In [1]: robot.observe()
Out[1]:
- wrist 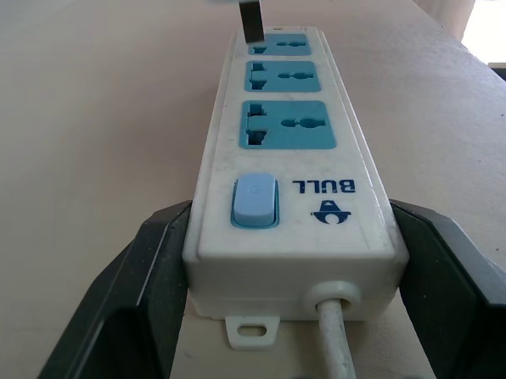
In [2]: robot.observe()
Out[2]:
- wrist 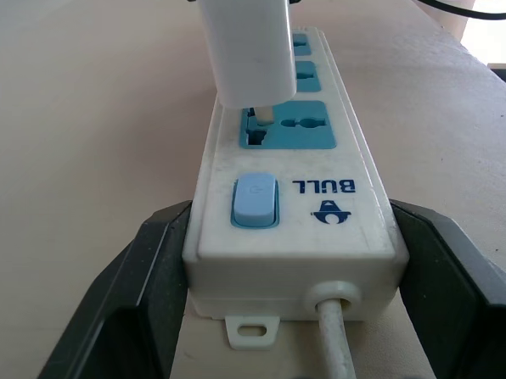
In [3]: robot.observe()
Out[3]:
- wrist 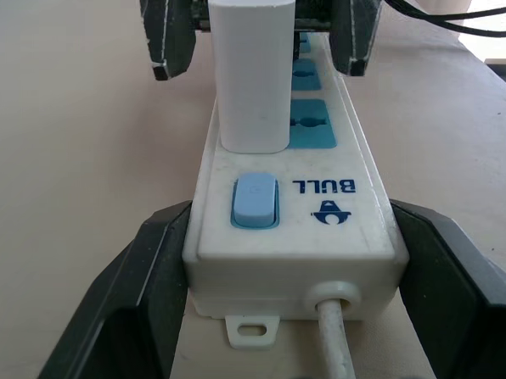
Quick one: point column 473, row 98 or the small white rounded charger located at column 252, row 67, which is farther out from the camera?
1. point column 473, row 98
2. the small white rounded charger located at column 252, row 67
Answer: 1.
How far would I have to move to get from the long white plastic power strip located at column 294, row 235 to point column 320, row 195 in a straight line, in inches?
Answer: 0.6 inches
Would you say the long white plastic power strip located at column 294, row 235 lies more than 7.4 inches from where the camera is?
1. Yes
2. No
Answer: 2.
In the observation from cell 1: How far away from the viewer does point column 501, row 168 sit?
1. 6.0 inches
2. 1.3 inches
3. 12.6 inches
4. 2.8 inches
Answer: 1.
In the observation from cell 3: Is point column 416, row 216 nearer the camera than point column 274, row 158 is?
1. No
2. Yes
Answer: 2.
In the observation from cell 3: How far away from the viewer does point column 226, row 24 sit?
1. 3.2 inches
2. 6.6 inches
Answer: 1.
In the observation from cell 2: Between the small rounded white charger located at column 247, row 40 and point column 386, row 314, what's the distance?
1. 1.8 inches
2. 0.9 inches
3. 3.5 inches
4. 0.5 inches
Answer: 3.
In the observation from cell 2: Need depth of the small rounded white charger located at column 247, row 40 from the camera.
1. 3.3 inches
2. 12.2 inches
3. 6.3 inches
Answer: 1.
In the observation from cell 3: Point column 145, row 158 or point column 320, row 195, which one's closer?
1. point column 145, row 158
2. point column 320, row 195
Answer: 2.
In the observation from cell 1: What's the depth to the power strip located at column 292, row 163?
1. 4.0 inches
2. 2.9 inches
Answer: 1.
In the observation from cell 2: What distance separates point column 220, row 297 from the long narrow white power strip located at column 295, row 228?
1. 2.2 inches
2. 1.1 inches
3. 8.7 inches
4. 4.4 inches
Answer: 2.
